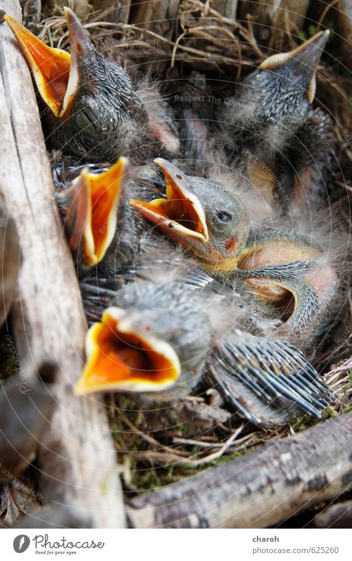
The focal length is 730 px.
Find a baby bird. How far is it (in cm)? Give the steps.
Location: (192, 347)
Opposite edges: (83, 300), (331, 395)
Size in the image = √((331 - 83)² + (395 - 300)²) = 266 px
True size ≈ 6.3 cm
Distance from the camera = focal length · true size / size in the image = 730 · 6.3 / 266 = 17.3 cm
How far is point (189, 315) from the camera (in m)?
0.166
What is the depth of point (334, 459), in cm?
17.1
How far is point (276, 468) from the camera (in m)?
0.165
